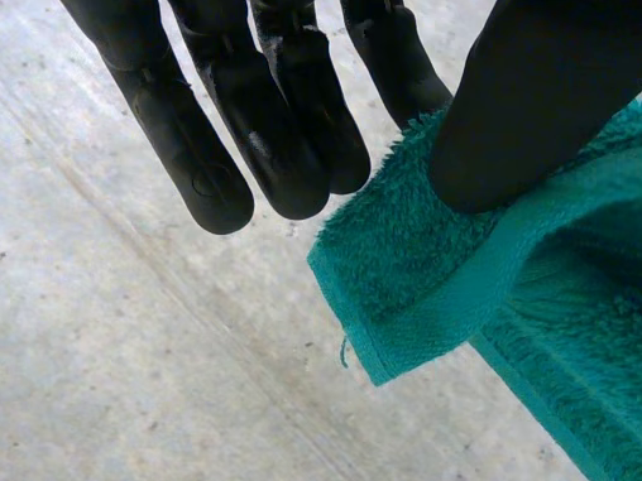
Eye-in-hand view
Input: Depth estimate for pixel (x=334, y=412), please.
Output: About 26.7 in.
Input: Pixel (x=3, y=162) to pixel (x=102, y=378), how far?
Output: About 13.6 in.
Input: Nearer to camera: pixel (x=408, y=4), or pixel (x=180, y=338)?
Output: Pixel (x=180, y=338).
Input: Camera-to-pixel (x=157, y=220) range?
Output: About 29.0 in.
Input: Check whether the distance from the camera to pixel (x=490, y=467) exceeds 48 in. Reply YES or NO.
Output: NO.
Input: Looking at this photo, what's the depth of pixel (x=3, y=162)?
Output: About 28.7 in.
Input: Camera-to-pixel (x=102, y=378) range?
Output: About 25.5 in.
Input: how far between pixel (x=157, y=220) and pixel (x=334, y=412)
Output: About 14.6 in.
